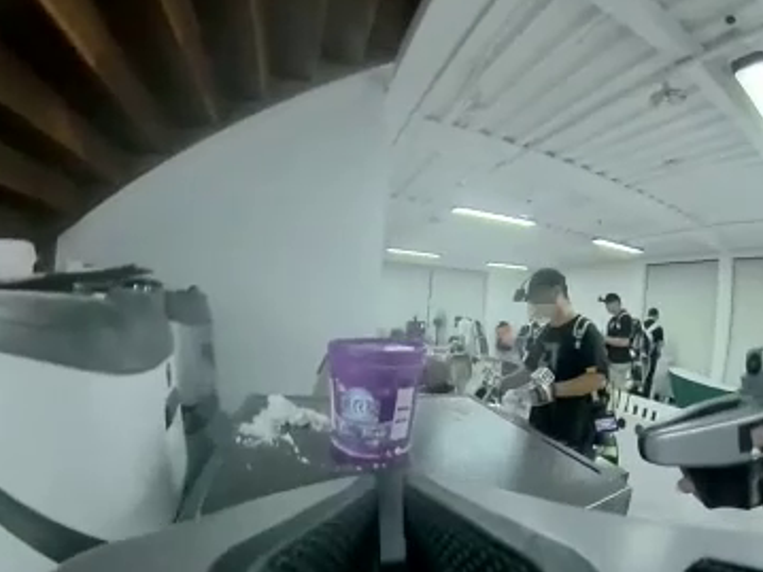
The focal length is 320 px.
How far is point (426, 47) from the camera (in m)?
1.297
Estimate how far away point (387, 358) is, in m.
0.452
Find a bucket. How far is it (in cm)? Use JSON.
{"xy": [377, 373], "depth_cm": 45.0}
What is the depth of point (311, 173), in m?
1.535
